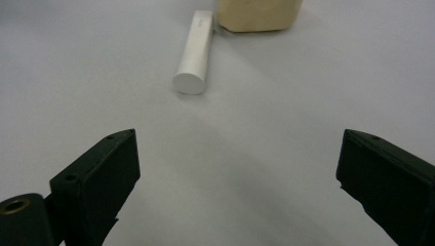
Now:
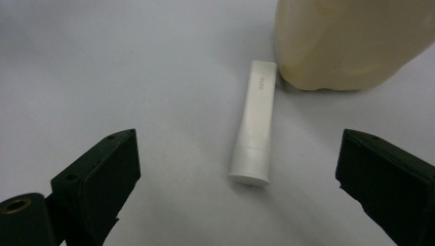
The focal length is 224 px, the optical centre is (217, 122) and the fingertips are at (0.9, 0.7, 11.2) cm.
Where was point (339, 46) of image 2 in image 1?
out of view
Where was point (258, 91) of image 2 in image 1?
[197, 28]
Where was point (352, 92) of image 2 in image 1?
[273, 33]
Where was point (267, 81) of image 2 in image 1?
[205, 22]
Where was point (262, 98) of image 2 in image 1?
[200, 31]
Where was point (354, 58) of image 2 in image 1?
out of view
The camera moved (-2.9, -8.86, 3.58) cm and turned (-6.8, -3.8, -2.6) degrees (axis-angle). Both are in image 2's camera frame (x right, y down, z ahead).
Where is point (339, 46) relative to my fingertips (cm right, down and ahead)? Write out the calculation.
Match in image 1: out of view, so can't triangulate
Estimated depth ≈ 12.1 cm
Right of the camera = (x − centre x) × depth / focal length = (339 − 217) × 12.1 / 224 = 6.6 cm
Down from the camera = (y − centre y) × depth / focal length = (46 − 122) × 12.1 / 224 = -4.1 cm
Offset = (right, down, depth) − fingertips = (6.6, -4.1, 12.1) − (0.9, 0.7, 11.2) = (5.7, -4.8, 0.9) cm
If I closed now, would that point be between the fingertips? no
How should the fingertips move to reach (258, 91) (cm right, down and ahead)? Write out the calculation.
Match in image 1: (197, 28)
Lens distortion: small
Corrected for the turn = (197, 28) rotated by (6.8, 3.8, 2.6) degrees = (216, -5)
Shift in y = -5 − 91 = -96 px
Pixels from centre = -5 − 122 = -127 px
Depth = (focal length × move down − pixels from centre × move ahead) / shift = (224 × (-8.86) − (-127) × 3.58) / (-96) = (-1984.64 − (-454.66)) / (-96) = -1529.98 / (-96) = 15.9 cm
Right of the camera = (x − centre x) × depth / focal length = (258 − 217) × 15.9 / 224 = 2.9 cm
Down from the camera = (y − centre y) × depth / focal length = (91 − 122) × 15.9 / 224 = -2.2 cm
Offset = (right, down, depth) − fingertips = (2.9, -2.2, 15.9) − (0.9, 0.7, 11.2) = (2.0, -2.9, 4.7) cm
If I closed now, would that point be between the fingertips? no
